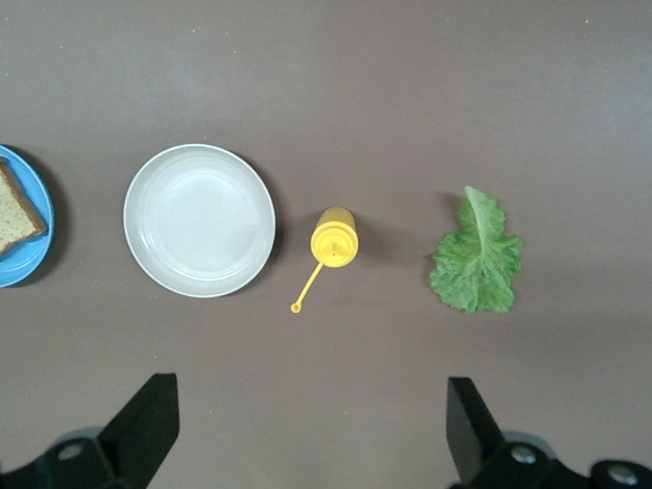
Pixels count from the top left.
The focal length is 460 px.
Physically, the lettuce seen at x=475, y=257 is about 6 in in length.
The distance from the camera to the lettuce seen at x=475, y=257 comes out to 23 in.
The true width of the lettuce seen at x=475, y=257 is 4 in.
